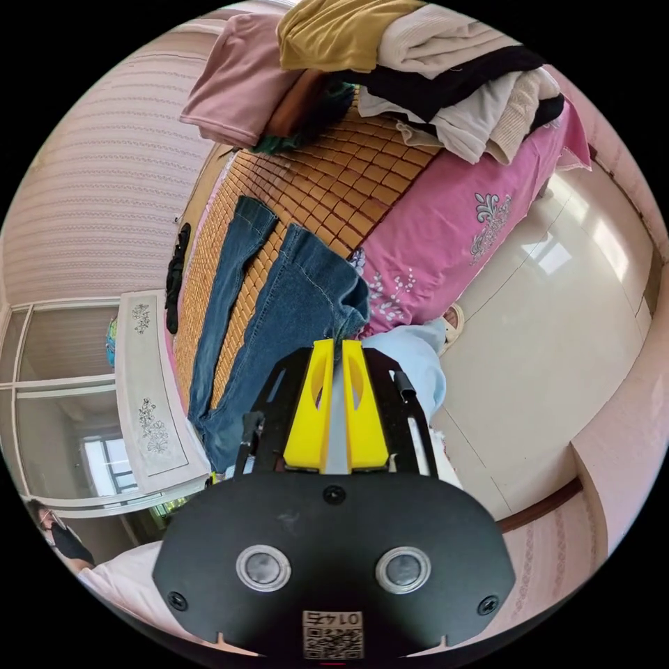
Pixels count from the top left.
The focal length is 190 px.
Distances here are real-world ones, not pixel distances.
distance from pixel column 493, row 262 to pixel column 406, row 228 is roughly 26 in
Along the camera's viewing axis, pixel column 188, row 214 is 46 in out.
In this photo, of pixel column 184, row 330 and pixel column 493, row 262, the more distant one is pixel column 184, row 330.
